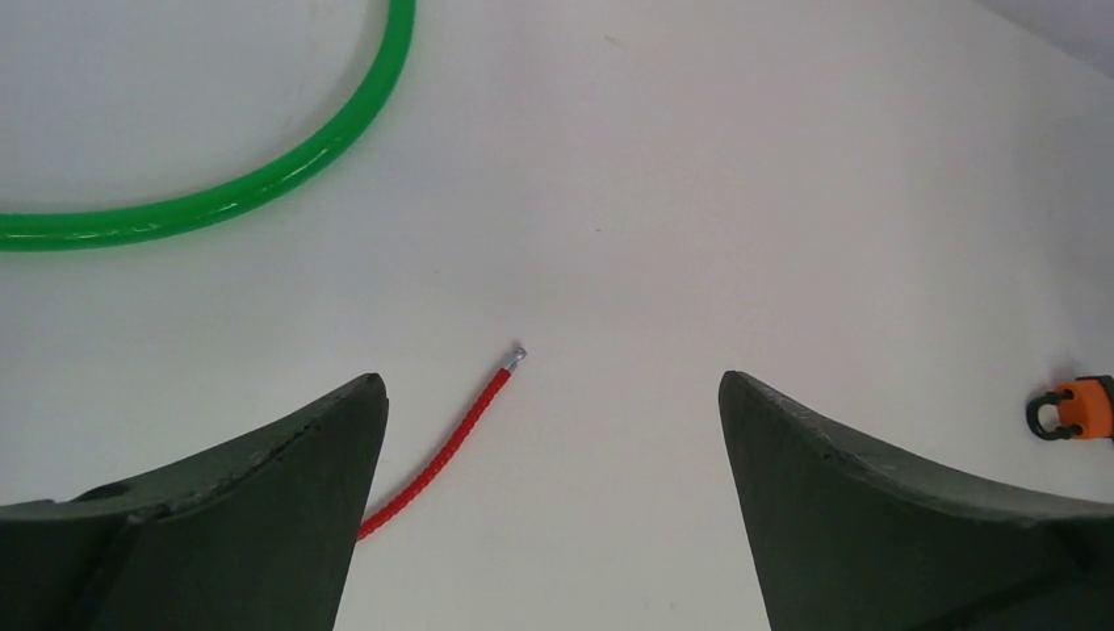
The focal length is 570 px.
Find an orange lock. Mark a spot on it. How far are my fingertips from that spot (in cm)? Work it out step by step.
Where the fingertips would meet: pixel (551, 384), depth ≈ 14.9 cm
Orange lock: pixel (1080, 397), depth ≈ 41.0 cm
Forward = object depth - fingertip depth = 41.0 - 14.9 = 26.1 cm
Right of the fingertips ≈ 38.3 cm
Down from the fingertips ≈ 4.1 cm
Total distance = √(forward² + right² + down²) = √(26.1² + 38.3² + 4.1²) = 46.5 cm
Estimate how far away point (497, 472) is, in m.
0.243
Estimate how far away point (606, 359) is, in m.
0.275
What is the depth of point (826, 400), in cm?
33.0
